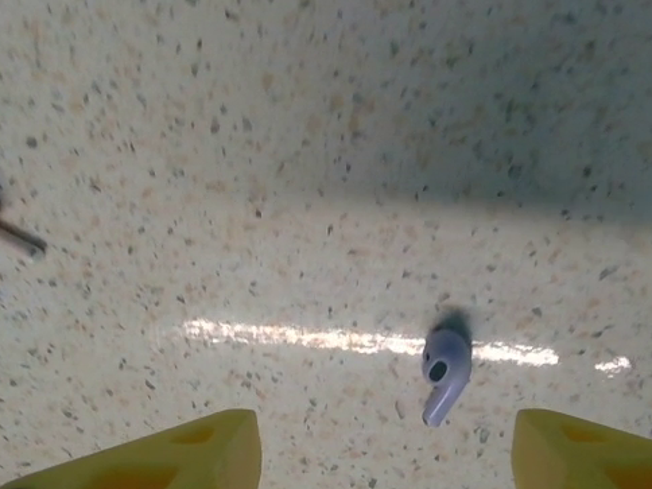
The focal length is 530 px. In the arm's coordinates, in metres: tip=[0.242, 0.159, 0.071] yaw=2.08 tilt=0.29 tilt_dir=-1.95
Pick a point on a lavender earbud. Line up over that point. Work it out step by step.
Lavender earbud: at (443, 373)
Spot straight below the gripper: (423, 310)
Error right in the picture ~ 0.007 m
Error up in the picture ~ -0.012 m
Picture right, in the arm's axes = (cos(yaw), sin(yaw)) = (cos(2.08), sin(2.08)) = (-0.487, 0.873)
Picture up, in the arm's axes = (-sin(yaw), cos(yaw)) = (-0.873, -0.487)
Move = error right * picture right + error up * picture up = 0.007 * (-0.487, 0.873) + (-0.012) * (-0.873, -0.487) = (0.007, 0.012) m
New position = tip + move = (0.242, 0.159) + (0.007, 0.012) = (0.249, 0.171) m
Length of the move = sqrt(0.007**2 + 0.012**2) = 0.014 m
Lined up before the move (within 0.02 m)? 0.014 < 0.02, so yes
